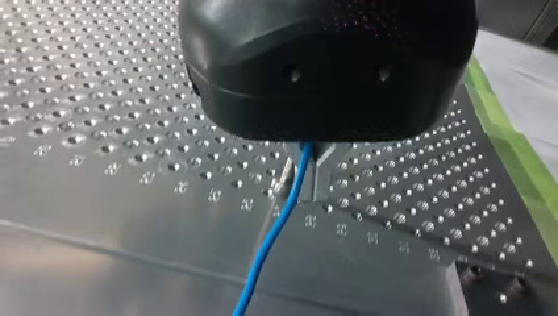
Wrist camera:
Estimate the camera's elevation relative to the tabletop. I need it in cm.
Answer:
16.8 cm.
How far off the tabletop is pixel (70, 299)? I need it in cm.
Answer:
0.0 cm.
